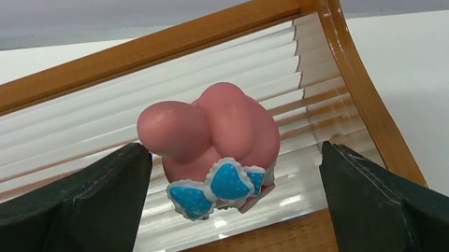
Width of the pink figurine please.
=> 40 mm
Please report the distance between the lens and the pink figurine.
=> 115 mm
